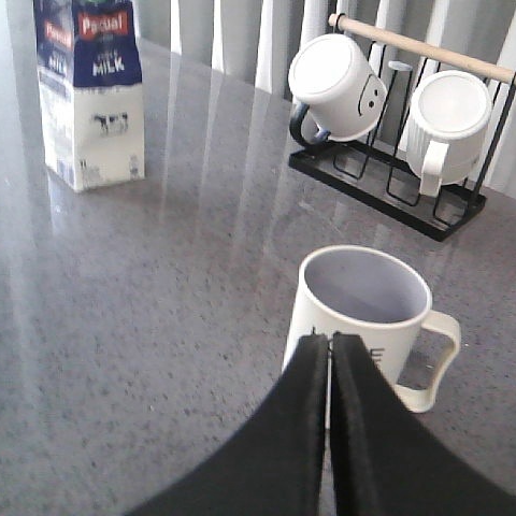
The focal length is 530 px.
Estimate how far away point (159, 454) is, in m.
0.307
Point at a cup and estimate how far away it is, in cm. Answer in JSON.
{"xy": [358, 290], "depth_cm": 36.9}
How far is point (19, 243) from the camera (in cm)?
43.7
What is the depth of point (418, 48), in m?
0.586
